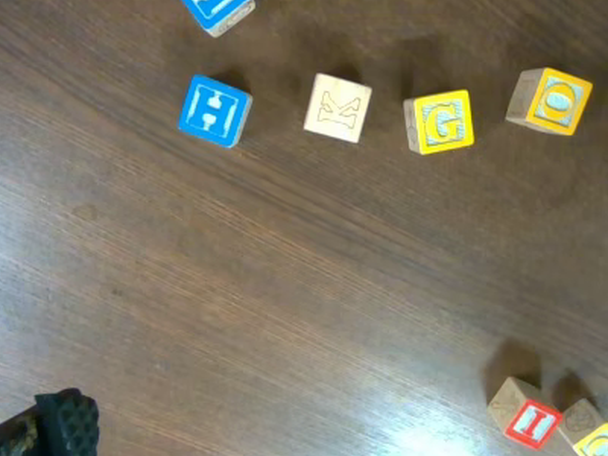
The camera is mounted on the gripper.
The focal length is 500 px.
Prompt: Hey, is the hand aimed at the blue-framed cube @ (216, 102) to within about 5 cm? True or false?
Response: false

Prompt: How much reach is still needed along the approach axis to get level with the block @ (551, 95), in centimeters? Roughly is fine.
Response: 21

Prompt: Tell me the sideways offset of the block @ (551, 95) relative to the end effector. In centimeters, please. Roughly is fine.
Response: 12 right

